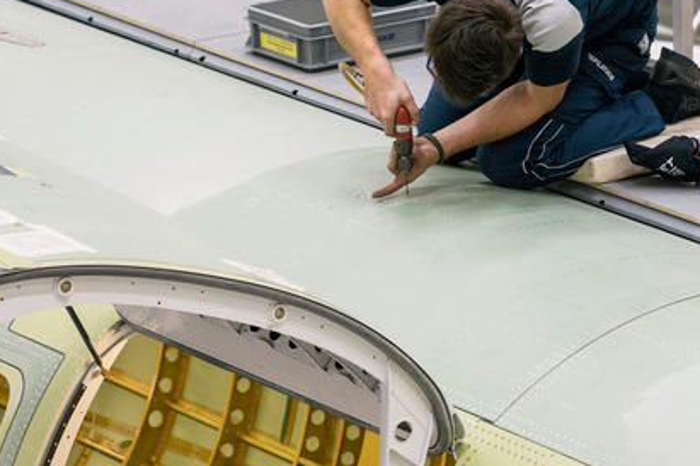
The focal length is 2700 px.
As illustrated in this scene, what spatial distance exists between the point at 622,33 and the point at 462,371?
198cm

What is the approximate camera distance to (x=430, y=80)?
420 inches

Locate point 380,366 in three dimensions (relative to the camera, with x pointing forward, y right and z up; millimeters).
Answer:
(7825, 89, -388)

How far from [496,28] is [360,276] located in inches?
38.0

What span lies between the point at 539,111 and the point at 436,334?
120cm

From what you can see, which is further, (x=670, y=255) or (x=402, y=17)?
(x=402, y=17)

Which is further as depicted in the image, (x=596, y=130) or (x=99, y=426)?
(x=99, y=426)

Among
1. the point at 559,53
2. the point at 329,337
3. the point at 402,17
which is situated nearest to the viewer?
the point at 329,337

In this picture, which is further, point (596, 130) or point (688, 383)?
point (596, 130)

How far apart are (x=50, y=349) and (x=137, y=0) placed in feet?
10.8

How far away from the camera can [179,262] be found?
7.56 metres

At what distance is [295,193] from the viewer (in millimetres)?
9453

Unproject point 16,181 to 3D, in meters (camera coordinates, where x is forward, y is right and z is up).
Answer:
(8.10, -1.00, 0.16)

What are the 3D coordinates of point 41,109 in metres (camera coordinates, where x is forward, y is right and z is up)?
(10.19, -1.16, 0.47)

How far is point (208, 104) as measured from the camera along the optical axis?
10.3 m

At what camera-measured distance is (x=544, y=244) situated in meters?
8.93

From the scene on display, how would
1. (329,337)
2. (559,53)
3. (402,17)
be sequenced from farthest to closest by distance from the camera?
(402,17)
(559,53)
(329,337)

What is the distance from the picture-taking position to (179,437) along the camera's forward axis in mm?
11989

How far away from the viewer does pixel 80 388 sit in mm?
8538

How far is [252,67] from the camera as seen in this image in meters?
10.8

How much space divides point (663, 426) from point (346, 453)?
359 cm

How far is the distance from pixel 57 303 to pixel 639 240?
2.44 meters

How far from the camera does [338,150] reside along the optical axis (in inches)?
388
